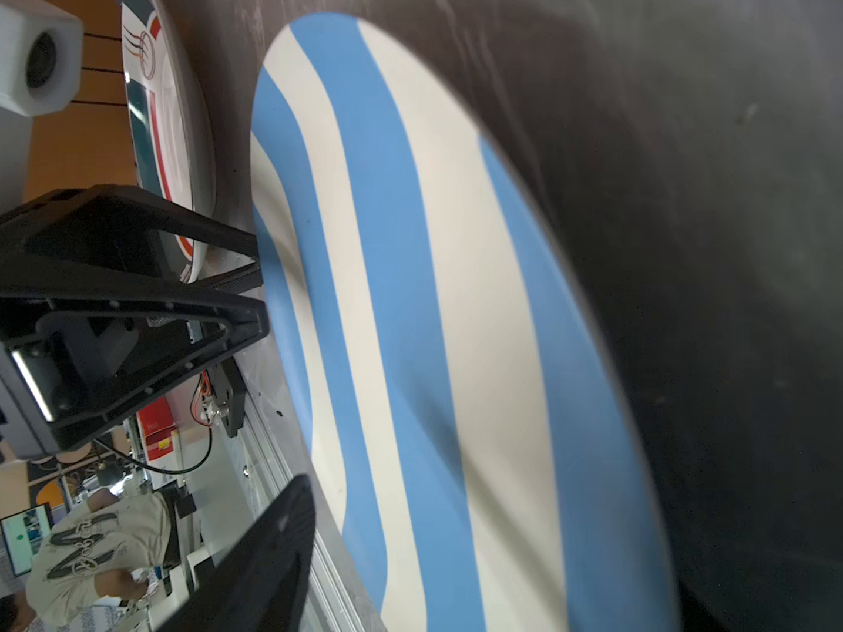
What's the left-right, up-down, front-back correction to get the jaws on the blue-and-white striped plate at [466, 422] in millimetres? 6mm to the right, 15mm up and 8mm forward to reach the blue-and-white striped plate at [466, 422].
